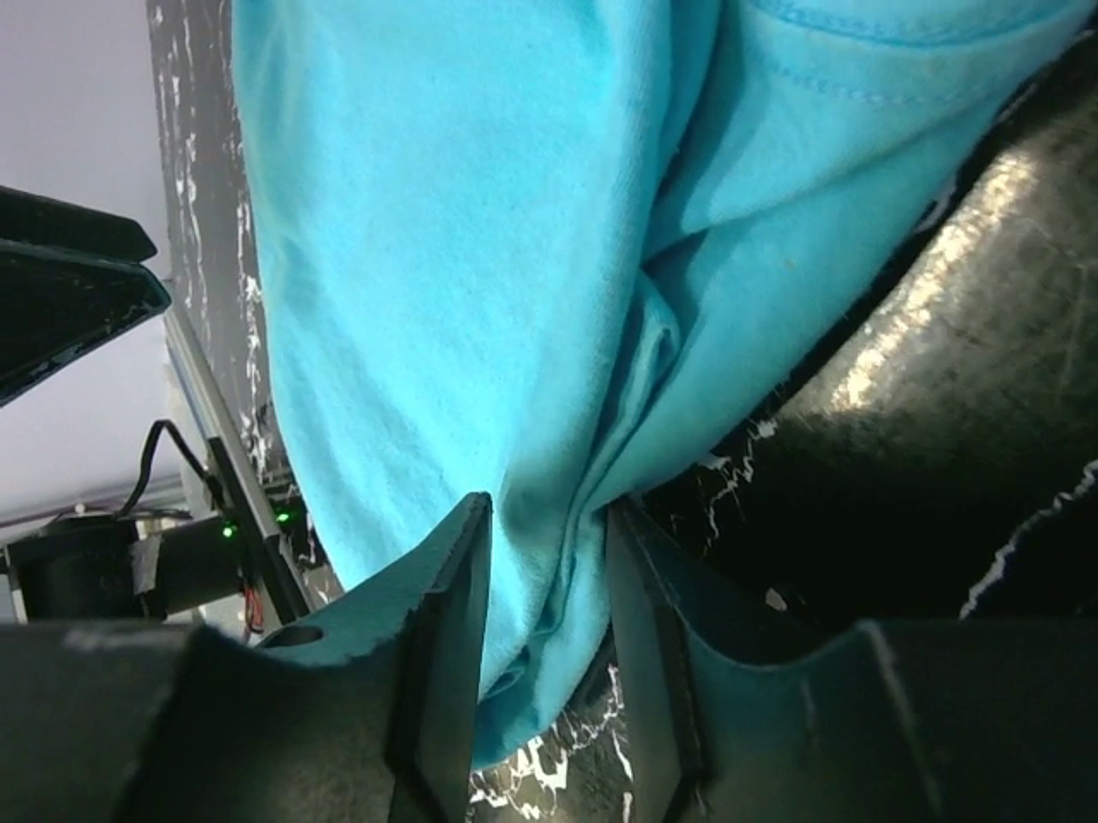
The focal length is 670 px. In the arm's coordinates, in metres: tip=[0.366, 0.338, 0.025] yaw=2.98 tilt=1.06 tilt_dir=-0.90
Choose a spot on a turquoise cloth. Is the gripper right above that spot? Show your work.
Turquoise cloth: at (558, 227)
Spot straight below the gripper: (547, 506)
Gap right in the picture: about 0.015 m
Gap up in the picture: about 0.059 m
Picture right, in the arm's axes = (cos(yaw), sin(yaw)) = (cos(2.98), sin(2.98)) = (-0.987, 0.161)
Picture up, in the arm's axes = (-sin(yaw), cos(yaw)) = (-0.161, -0.987)
Move = gap right * picture right + gap up * picture up = 0.015 * (-0.987, 0.161) + 0.059 * (-0.161, -0.987) = (-0.024, -0.056) m
New position = tip + move = (0.366, 0.338) + (-0.024, -0.056) = (0.342, 0.282) m
Length of the move = sqrt((-0.024)^2 + (-0.056)^2) = 0.061 m
Lined up (within 0.02 m)? 0.061 >= 0.02, so no
